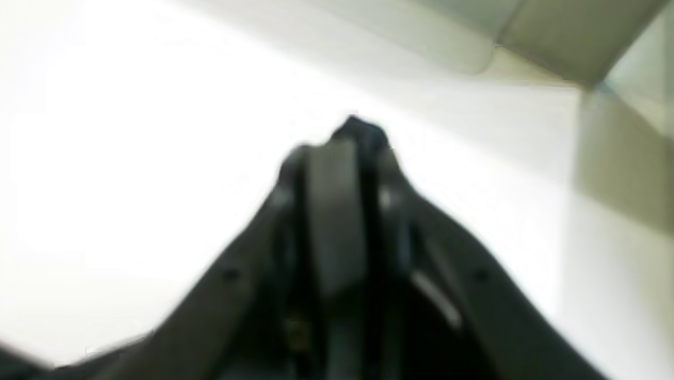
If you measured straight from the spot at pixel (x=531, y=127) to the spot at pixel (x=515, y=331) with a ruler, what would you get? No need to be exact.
Around 0.46 meters.
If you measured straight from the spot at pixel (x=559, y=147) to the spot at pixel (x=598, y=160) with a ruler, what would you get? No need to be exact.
Around 0.04 meters.
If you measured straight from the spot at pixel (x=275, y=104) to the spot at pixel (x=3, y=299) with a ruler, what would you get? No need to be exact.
Around 0.22 meters.
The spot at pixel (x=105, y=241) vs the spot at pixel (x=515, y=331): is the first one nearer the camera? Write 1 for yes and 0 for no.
0
